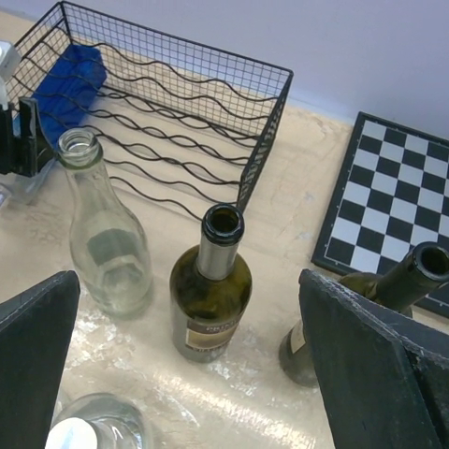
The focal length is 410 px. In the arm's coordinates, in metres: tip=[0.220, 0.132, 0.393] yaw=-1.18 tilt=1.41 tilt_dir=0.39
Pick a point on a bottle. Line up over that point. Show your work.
Bottle: at (209, 278)
Spot straight below the gripper: (183, 440)
Error right in the picture ≈ 0.018 m
Error up in the picture ≈ 0.087 m
Picture right, in the arm's axes = (cos(yaw), sin(yaw)) = (cos(-1.18), sin(-1.18)) = (0.381, -0.925)
Picture up, in the arm's axes = (-sin(yaw), cos(yaw)) = (0.925, 0.381)
Move = error right · picture right + error up · picture up = 0.018 · (0.381, -0.925) + 0.087 · (0.925, 0.381) = (0.087, 0.016) m
Target = tip + move = (0.220, 0.132) + (0.087, 0.016) = (0.307, 0.148) m
Distance to move = √(0.087² + 0.016²) = 0.088 m
Already lined up (within 0.02 m)? 0.088 ≥ 0.02, so no
